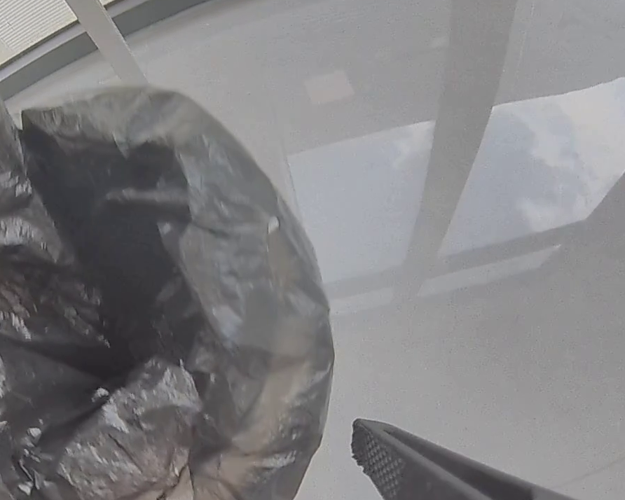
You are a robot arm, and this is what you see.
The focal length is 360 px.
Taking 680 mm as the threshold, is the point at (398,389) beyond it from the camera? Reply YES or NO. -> NO
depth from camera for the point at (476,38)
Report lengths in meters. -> Maybe 0.511 m.
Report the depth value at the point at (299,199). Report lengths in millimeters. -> The point at (299,199) sits about 428 mm away.
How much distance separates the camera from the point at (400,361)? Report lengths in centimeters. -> About 34.1 cm from the camera.
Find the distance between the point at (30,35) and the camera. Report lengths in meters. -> I'd say 0.610 m.
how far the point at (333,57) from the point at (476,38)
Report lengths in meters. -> About 0.221 m.
